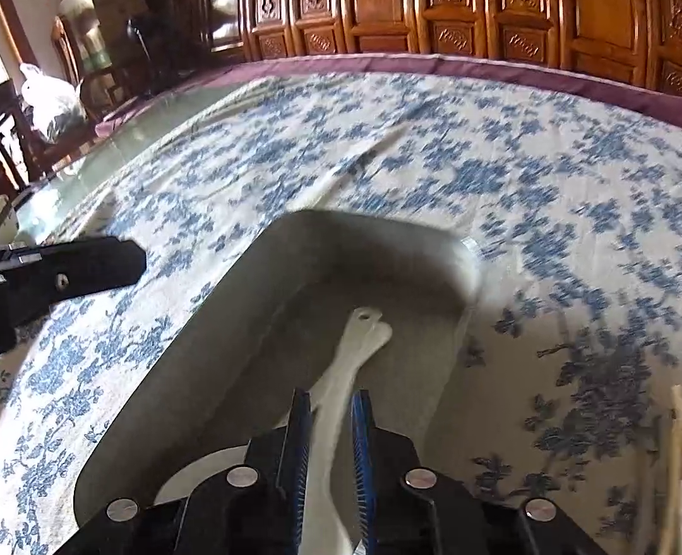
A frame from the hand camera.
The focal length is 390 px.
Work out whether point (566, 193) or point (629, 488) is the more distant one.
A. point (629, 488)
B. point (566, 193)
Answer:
B
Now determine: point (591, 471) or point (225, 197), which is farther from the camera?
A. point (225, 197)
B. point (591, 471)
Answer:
A
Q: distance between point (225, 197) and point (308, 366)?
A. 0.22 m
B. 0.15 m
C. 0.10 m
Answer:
A
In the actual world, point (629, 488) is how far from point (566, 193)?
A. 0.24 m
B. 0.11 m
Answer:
A
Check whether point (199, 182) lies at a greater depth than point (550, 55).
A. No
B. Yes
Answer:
A
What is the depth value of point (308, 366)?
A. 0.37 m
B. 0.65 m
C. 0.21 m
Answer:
C
